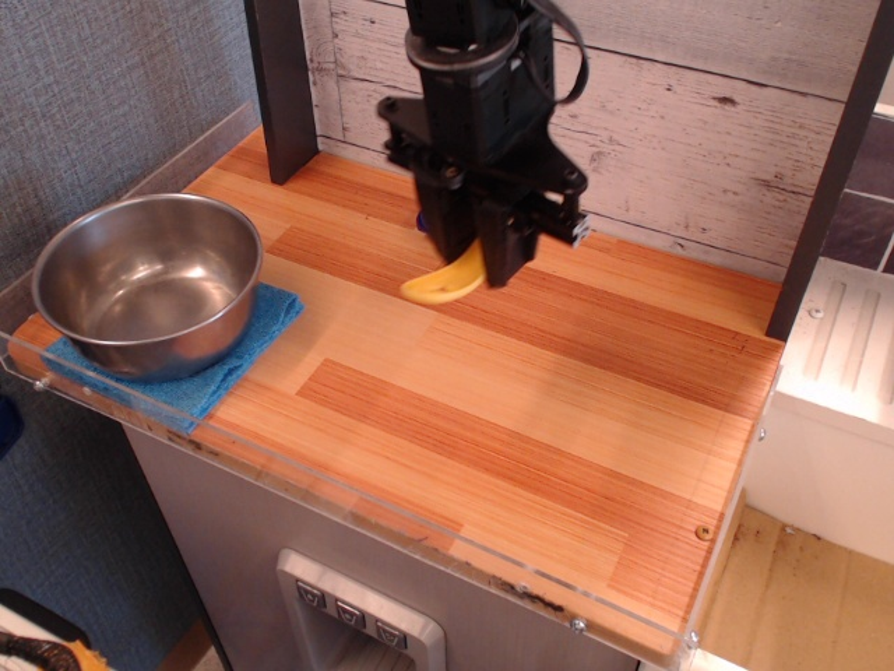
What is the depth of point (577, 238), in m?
0.327
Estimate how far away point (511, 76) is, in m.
0.308
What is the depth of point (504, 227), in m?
0.333
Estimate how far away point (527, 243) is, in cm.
36.9
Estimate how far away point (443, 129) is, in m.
0.322
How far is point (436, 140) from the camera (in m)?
0.330
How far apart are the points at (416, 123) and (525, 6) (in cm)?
7.4
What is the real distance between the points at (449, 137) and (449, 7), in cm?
5.5
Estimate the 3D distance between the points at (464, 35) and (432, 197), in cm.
8.3
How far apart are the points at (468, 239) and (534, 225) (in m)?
0.057
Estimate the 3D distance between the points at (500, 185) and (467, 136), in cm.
2.6
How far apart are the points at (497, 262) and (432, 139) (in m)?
0.058
